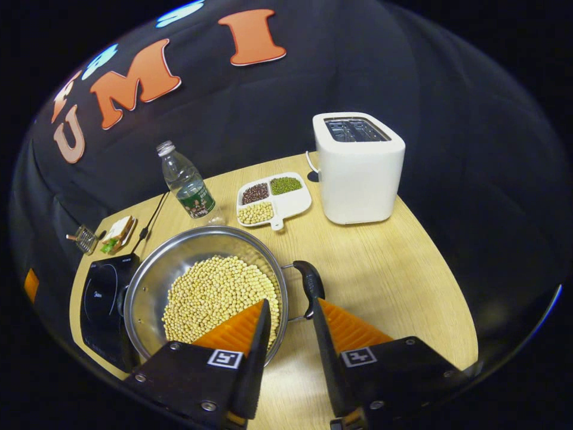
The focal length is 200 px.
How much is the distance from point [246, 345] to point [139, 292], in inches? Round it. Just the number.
11

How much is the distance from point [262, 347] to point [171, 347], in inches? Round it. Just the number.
2

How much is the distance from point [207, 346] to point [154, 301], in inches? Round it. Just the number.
11

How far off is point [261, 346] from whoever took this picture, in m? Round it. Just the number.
0.08

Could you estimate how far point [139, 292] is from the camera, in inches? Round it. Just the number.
9

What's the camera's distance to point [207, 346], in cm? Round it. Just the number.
7

